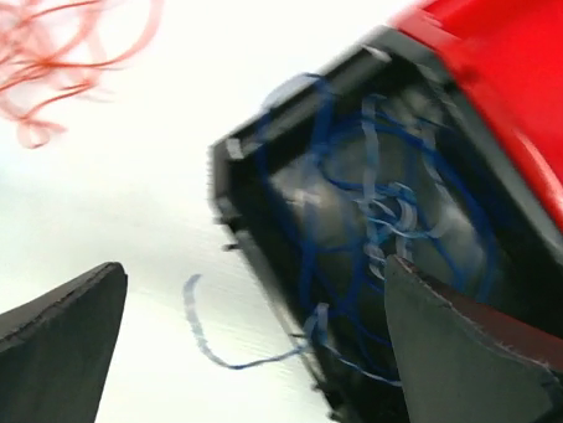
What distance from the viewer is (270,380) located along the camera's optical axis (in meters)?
0.300

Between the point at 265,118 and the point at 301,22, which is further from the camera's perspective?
the point at 301,22

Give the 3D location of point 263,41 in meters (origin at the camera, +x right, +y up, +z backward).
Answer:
(-0.011, 0.107, -0.307)

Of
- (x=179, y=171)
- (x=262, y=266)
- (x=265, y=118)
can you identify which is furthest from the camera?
(x=179, y=171)

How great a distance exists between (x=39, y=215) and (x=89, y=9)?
14.9 centimetres

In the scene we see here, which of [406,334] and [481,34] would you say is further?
[481,34]

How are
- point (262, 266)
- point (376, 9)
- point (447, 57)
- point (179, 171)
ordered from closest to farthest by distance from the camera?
point (447, 57)
point (262, 266)
point (376, 9)
point (179, 171)

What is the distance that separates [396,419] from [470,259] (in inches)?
3.87

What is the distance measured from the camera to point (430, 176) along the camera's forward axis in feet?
0.912

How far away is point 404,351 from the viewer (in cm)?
12.9

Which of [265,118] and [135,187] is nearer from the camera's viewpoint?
[265,118]

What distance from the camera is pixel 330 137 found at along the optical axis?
28.9 cm

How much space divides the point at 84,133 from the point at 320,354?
0.727ft

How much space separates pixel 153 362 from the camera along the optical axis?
1.045 ft

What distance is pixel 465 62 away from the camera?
0.673ft

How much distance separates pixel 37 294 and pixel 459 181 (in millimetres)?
289

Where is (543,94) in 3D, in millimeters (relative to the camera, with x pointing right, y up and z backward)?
(143, 64, -267)

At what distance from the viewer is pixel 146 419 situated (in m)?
0.318

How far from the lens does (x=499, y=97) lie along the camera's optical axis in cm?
20.3

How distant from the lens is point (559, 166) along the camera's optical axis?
0.265 m

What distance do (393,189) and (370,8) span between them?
0.110 meters

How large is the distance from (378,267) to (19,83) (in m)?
0.283

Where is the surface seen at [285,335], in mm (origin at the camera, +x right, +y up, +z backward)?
(3, -75, -299)
